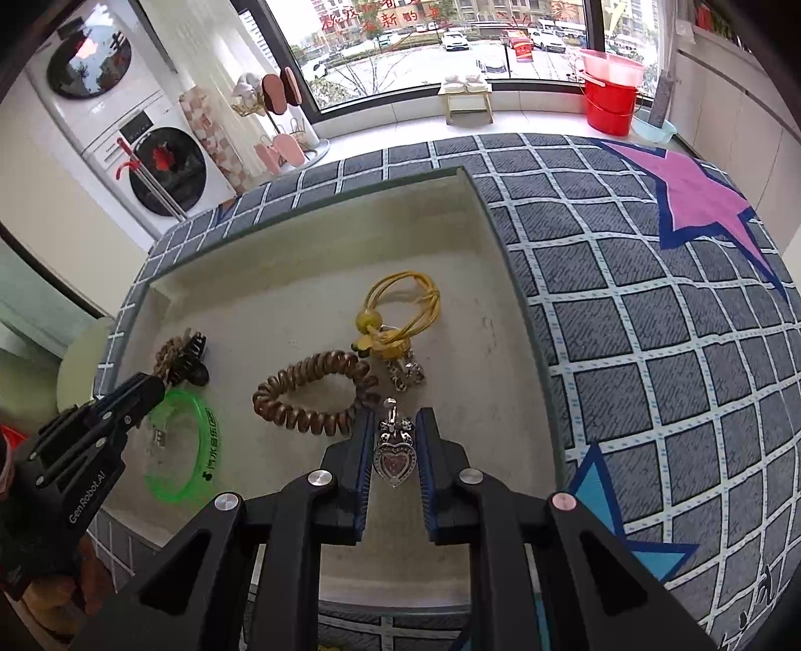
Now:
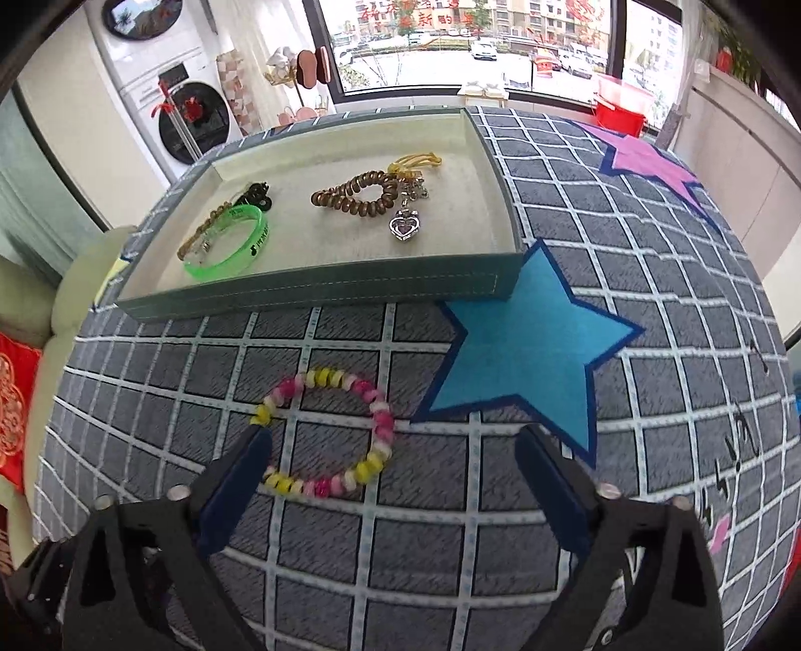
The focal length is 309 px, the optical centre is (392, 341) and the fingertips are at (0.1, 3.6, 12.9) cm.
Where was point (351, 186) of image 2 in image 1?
[308, 369]
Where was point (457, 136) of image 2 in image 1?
[459, 216]
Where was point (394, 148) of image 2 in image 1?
[369, 250]
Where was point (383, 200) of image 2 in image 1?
[358, 398]
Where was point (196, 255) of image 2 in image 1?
[153, 458]
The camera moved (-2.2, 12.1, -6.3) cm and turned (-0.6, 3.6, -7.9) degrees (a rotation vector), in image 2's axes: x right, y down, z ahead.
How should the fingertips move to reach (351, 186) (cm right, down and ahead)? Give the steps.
Match in image 1: (308, 369)
Lens distortion: too large to triangulate
Depth: about 20.5 cm
Right of the camera: about -3.0 cm
Down from the camera: about -11.4 cm
Offset = (right, down, depth) - fingertips = (-3.0, -11.4, 20.5) - (0.1, 3.6, 12.9) = (-3.1, -15.0, 7.6) cm
If I closed now, would that point be between the fingertips? no
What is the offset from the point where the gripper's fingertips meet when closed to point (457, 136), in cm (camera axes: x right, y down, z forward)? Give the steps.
Match in image 1: (459, 216)
Lens distortion: too large to triangulate
Depth: about 23.7 cm
Right of the camera: about 6.1 cm
Down from the camera: about -19.2 cm
Offset = (right, down, depth) - fingertips = (6.1, -19.2, 23.7) - (0.1, 3.6, 12.9) = (6.0, -22.8, 10.8) cm
If I closed now, would that point be between the fingertips? no
